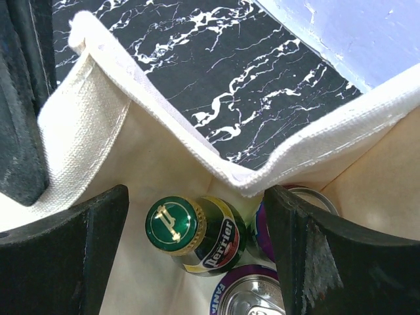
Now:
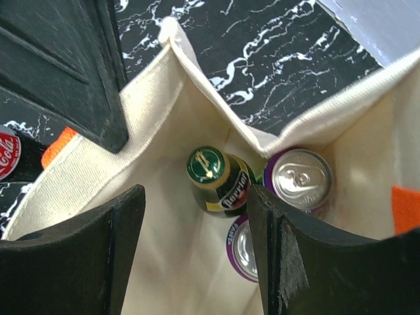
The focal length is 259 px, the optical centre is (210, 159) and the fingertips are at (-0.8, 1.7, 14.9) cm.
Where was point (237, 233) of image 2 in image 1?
[224, 298]
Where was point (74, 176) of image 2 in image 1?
out of view
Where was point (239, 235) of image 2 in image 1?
[226, 301]
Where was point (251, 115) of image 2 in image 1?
[238, 152]
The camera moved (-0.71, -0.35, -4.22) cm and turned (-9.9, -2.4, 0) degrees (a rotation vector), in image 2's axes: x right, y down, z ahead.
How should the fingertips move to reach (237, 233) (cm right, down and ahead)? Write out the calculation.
Match in image 1: (224, 298)
Lens distortion: small
Corrected for the turn = (224, 298) rotated by (9.9, 2.4, 0) degrees = (234, 245)
Shift in y = 245 - 233 = 12 px
Pixels from centre = 245 - 159 = 86 px
Depth = (focal length * move down - pixels from centre * move ahead) / shift = (259 * (-0.35) - 86 * (-4.22)) / 12 = (-90.65 - (-362.92)) / 12 = 272.27 / 12 = 22.7 cm
Right of the camera = (x - centre x) * depth / focal length = (237 - 210) * 22.7 / 259 = 2.4 cm
Down from the camera = (y - centre y) * depth / focal length = (233 - 159) * 22.7 / 259 = 6.5 cm
Offset = (right, down, depth) - fingertips = (2.4, 6.5, 22.7) - (-0.8, 1.7, 14.9) = (3.2, 4.8, 7.8) cm
Between the fingers? no
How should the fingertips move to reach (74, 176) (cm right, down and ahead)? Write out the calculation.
Match in image 1: out of view, so can't triangulate
Estimated depth ≈ 13.0 cm
Right of the camera = (x - centre x) * depth / focal length = (74 - 210) * 13.0 / 259 = -6.8 cm
Down from the camera = (y - centre y) * depth / focal length = (176 - 159) * 13.0 / 259 = 0.9 cm
Offset = (right, down, depth) - fingertips = (-6.8, 0.9, 13.0) - (-0.8, 1.7, 14.9) = (-6.0, -0.8, -1.9) cm
Between the fingers? no
